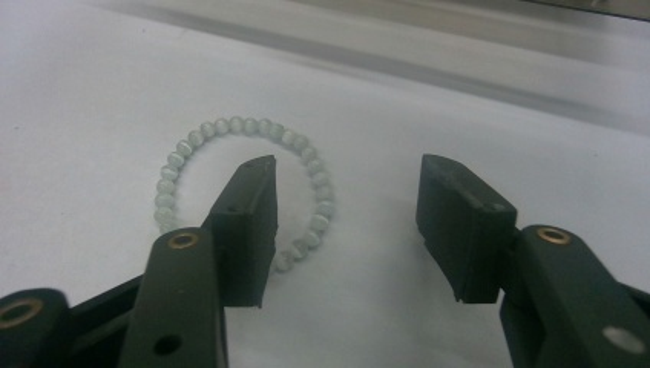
- The spot at pixel (221, 86) — depth?
[a] 5.8 inches
[b] 3.5 inches
- a
- Find which of the spot at pixel (603, 109) and the spot at pixel (46, 223) lies farther from the camera.
[a] the spot at pixel (46, 223)
[b] the spot at pixel (603, 109)
- b
- Quick one: the spot at pixel (503, 336) nearer the lens than the spot at pixel (520, 157)?
[a] No
[b] Yes
- b
- From the camera's point of view, is the spot at pixel (606, 157) more than 3.1 inches away?
[a] Yes
[b] No
- a
- Work out how far the spot at pixel (46, 223) is from the spot at pixel (520, 157).
[a] 3.7 inches
[b] 6.8 inches
[c] 1.1 inches
[d] 2.0 inches
- b
- What's the distance from my viewpoint to the spot at pixel (140, 187)?
[a] 2.8 inches
[b] 8.3 inches
[c] 4.8 inches
- c
